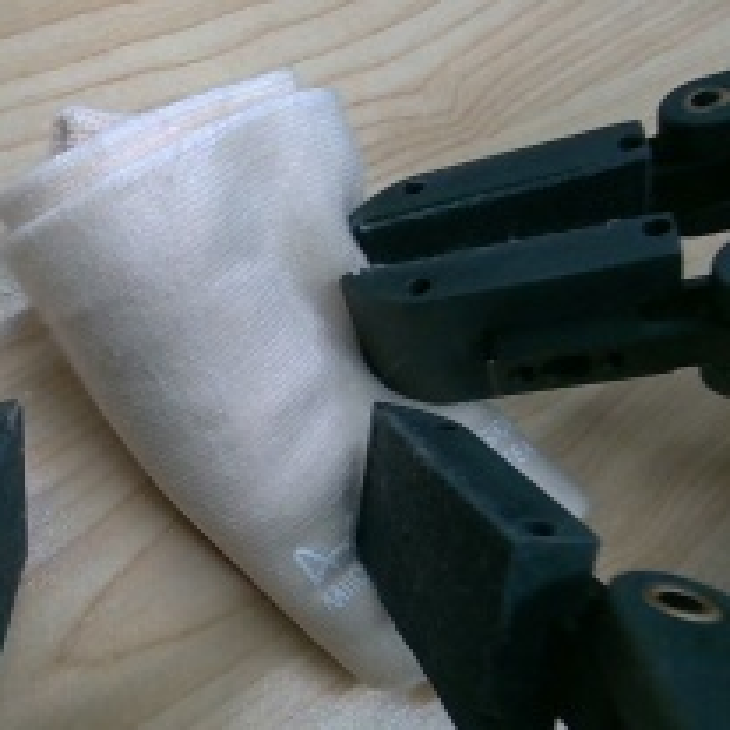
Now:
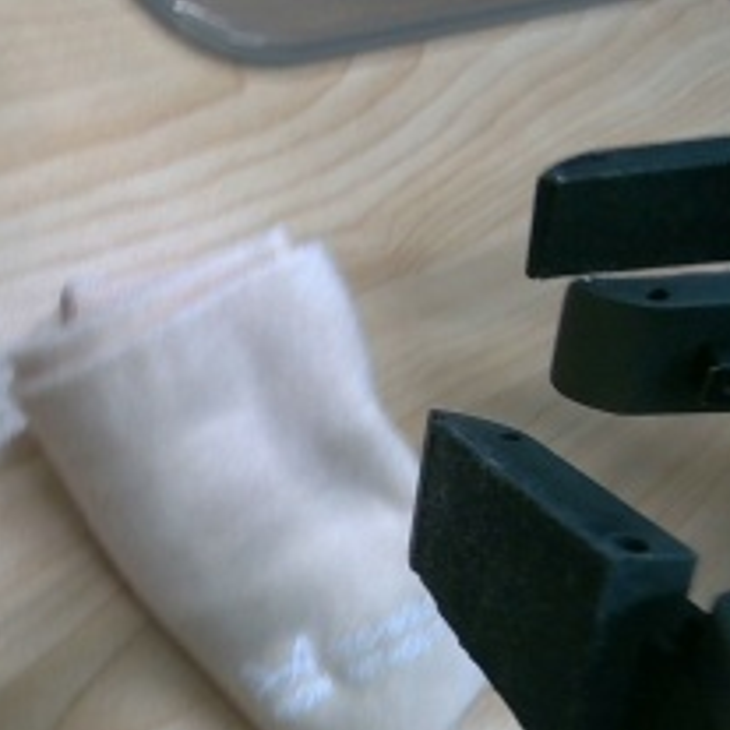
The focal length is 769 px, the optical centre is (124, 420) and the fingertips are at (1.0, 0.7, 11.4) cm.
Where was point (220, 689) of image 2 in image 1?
[264, 594]
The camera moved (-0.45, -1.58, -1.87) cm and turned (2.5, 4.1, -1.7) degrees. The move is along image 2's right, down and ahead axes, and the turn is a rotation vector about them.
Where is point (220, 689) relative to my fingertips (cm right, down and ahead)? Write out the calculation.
In image 1: (264, 594)
Lens distortion: small
With the camera's turn undone = (264, 594) rotated by (-2.5, -4.1, 1.7) degrees = (203, 631)
Parallax in y = 631 − 689 = -58 px
Pixels from centre = 631 − 420 = 211 px
Depth = (focal length × move down − pixels from centre × move ahead) / parallax = (769 × (-1.58) − 211 × (-1.87)) / (-58) = (-1215.02 − (-394.57)) / (-58) = -820.45 / (-58) = 14.1 cm
Right of the camera = (x − centre x) × depth / focal length = (220 − 124) × 14.1 / 769 = 1.8 cm
Down from the camera = (y − centre y) × depth / focal length = (689 − 420) × 14.1 / 769 = 4.9 cm
From the fingertips = (right, down, depth) − fingertips = (1.8, 4.9, 14.1) − (1.0, 0.7, 11.4) = (0.8, 4.2, 2.7) cm
Between the fingers? no
